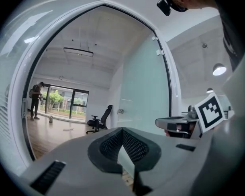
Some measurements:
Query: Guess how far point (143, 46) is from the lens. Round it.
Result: 0.8 meters
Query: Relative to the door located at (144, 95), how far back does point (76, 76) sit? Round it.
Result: 2.0 meters
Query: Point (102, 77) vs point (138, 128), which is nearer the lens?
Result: point (138, 128)
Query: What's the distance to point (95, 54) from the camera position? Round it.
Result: 2.4 meters
